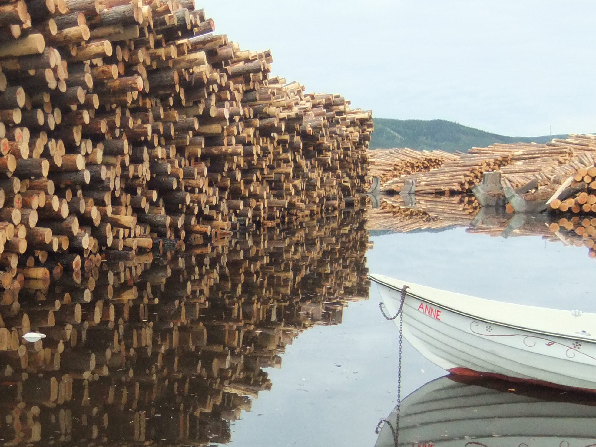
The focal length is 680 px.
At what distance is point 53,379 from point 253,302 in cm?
310

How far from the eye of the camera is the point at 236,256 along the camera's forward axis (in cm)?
1135

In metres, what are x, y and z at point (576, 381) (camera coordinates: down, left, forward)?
(1.11, -1.96, 4.74)

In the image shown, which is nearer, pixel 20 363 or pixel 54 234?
pixel 20 363

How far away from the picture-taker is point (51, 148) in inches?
328

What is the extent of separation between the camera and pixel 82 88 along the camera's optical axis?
27.9ft

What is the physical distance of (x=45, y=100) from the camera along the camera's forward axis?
813 centimetres

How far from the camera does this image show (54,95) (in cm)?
837

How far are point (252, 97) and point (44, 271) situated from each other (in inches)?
315

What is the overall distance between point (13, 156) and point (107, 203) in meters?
2.16

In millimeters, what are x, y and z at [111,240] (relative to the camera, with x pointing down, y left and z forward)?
(243, 2689, 9955)

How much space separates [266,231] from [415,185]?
80.8 feet

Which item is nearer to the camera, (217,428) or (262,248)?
(217,428)

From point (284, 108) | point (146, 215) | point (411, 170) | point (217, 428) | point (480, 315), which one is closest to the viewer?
point (217, 428)

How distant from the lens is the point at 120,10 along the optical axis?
28.0 ft

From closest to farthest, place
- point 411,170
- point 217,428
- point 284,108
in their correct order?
point 217,428, point 284,108, point 411,170

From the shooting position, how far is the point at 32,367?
506cm

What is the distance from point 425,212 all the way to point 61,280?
59.8 feet

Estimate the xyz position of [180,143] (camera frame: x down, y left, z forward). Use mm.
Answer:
(-1393, 2042, 11883)

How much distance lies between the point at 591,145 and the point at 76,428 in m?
32.4

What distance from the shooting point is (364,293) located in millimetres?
8638

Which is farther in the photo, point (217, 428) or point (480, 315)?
point (480, 315)

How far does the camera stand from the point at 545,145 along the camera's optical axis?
117 feet
